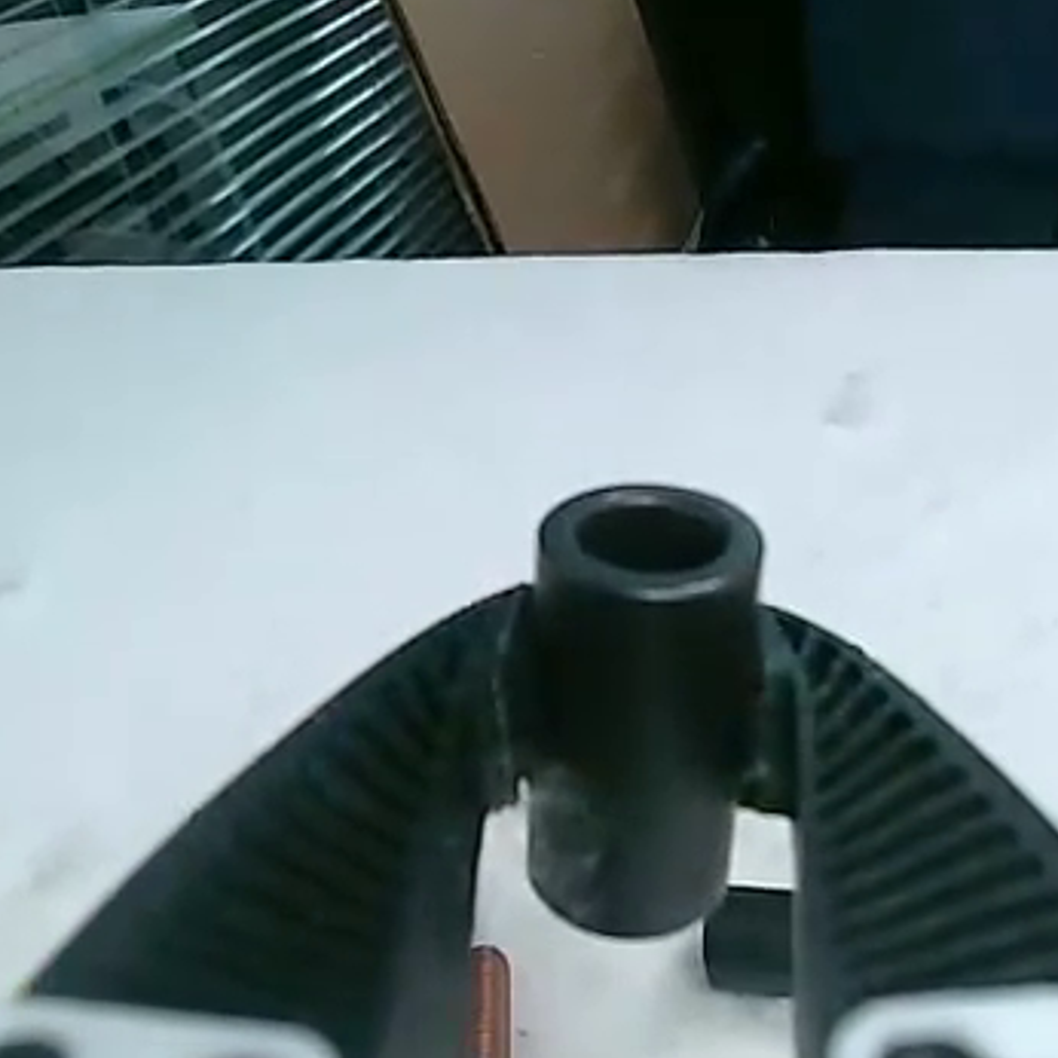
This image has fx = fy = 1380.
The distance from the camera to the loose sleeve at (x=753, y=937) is 22.2 centimeters.
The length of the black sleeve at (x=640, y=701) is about 4.3 centimeters.
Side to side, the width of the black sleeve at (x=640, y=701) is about 2.3 centimeters.
